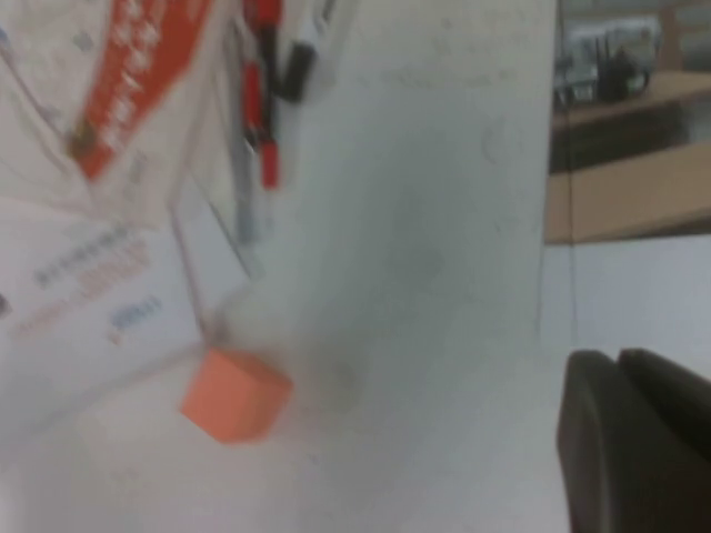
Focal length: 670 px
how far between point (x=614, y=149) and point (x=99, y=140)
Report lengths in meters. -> 0.312 m
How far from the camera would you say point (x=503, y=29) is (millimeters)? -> 336 mm
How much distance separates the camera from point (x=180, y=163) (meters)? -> 0.407 m
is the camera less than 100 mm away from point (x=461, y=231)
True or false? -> False
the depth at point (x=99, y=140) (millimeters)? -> 437 mm
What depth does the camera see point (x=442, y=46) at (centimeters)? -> 34.9 cm
